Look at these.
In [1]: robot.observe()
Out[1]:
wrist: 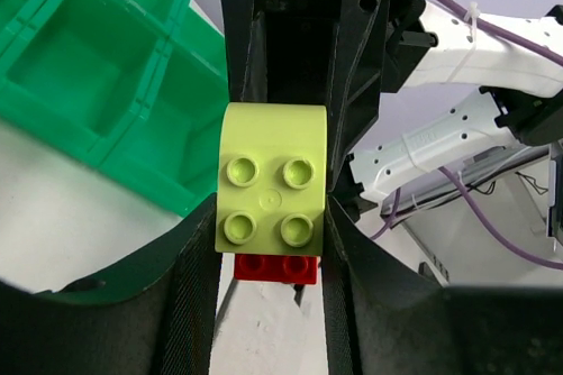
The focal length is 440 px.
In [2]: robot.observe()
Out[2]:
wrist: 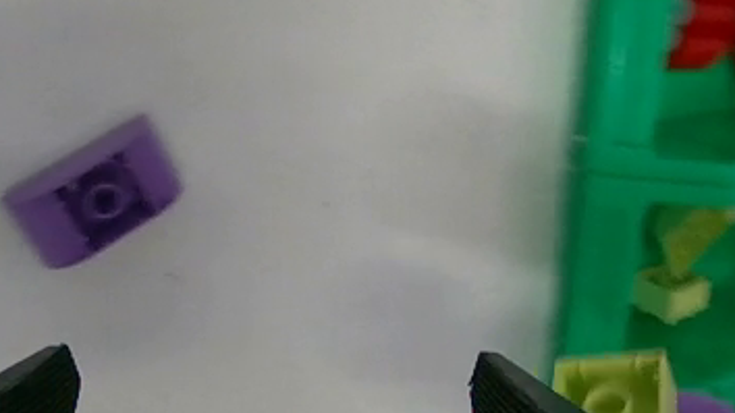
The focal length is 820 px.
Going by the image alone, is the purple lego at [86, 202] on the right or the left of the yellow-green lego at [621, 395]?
left
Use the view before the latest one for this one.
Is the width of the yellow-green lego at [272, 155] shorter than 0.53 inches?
no
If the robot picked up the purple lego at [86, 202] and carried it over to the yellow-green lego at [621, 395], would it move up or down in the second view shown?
down
